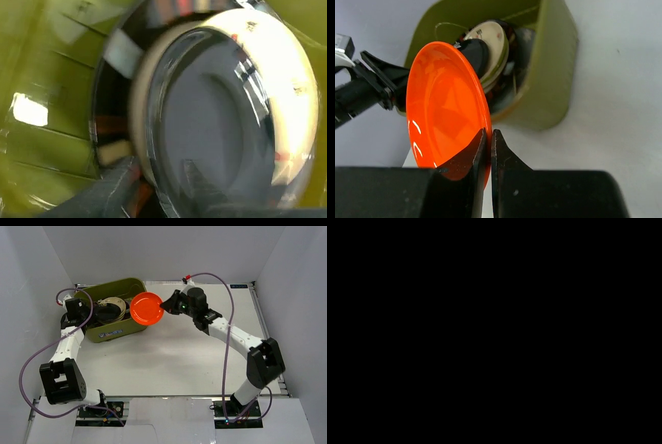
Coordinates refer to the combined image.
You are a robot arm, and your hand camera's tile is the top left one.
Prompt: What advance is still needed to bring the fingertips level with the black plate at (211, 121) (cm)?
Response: 6 cm

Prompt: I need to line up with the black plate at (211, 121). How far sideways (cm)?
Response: 4 cm to the right

